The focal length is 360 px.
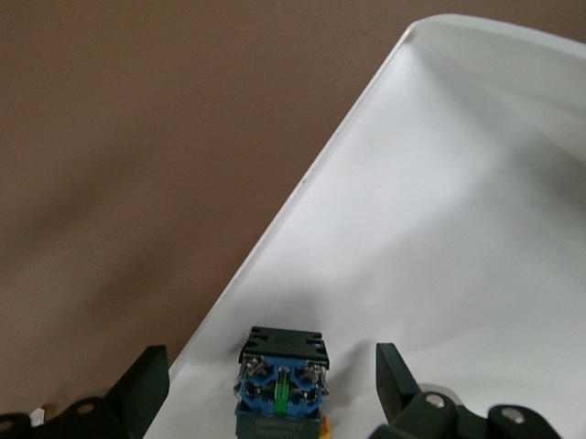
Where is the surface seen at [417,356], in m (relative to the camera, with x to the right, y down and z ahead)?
(0.062, 0.070, 0.181)

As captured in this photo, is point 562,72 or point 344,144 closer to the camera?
point 562,72

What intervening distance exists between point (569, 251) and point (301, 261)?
138 mm

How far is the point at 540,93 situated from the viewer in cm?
13.9

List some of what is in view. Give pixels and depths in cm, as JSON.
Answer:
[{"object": "button", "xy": [281, 384], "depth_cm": 14.4}]

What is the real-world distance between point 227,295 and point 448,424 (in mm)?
114

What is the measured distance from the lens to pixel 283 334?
0.168 m

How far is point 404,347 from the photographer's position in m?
0.180

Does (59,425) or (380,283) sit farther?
(380,283)

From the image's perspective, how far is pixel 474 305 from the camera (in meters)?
0.186

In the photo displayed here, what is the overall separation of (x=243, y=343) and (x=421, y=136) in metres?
0.137

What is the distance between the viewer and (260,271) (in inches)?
6.88

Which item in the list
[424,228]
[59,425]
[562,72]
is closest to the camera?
[59,425]

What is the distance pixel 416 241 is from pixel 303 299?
6.5cm

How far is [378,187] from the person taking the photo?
0.176 m

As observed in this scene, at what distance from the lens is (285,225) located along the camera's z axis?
0.567ft

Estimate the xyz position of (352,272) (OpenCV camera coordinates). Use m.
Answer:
(0.028, 0.026, 0.177)

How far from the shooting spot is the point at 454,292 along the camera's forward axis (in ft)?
0.608
